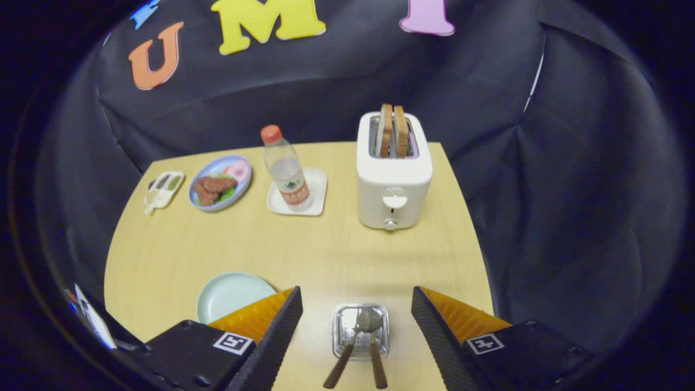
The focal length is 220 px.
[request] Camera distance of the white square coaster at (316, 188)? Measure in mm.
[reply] Roughly 516 mm from the viewpoint.
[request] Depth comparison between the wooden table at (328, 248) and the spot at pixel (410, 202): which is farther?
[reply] The wooden table at (328, 248) is more distant.
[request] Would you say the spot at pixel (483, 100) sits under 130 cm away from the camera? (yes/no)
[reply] yes
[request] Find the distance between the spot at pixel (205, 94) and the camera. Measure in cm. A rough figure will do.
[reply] It's 56 cm away.
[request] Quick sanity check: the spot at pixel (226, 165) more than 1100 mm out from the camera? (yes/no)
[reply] no
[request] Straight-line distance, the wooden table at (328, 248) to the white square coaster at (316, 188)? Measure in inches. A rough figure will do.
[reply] About 7 in apart.
